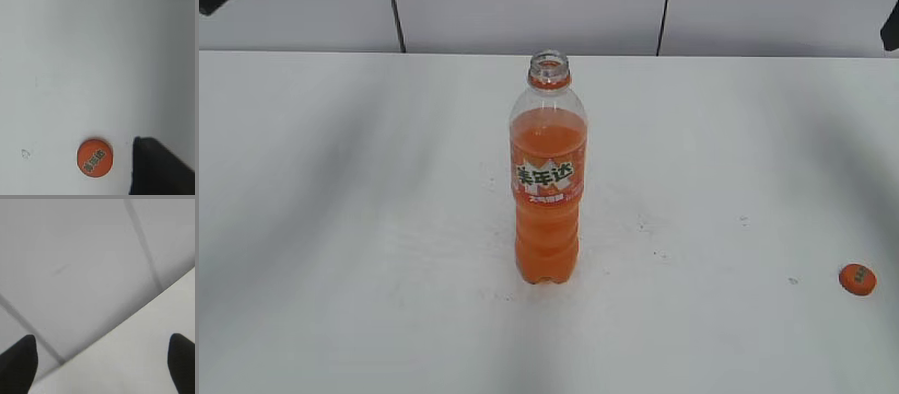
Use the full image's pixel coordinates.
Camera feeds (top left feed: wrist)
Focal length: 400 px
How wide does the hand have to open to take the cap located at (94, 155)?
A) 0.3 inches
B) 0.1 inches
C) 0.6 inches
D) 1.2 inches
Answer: D) 1.2 inches
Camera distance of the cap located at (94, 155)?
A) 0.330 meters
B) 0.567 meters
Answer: A) 0.330 meters
